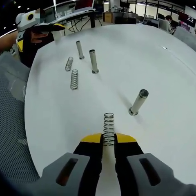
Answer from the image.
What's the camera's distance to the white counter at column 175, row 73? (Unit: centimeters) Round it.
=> 17
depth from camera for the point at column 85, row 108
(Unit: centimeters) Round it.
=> 15
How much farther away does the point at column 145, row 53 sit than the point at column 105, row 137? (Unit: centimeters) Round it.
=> 12
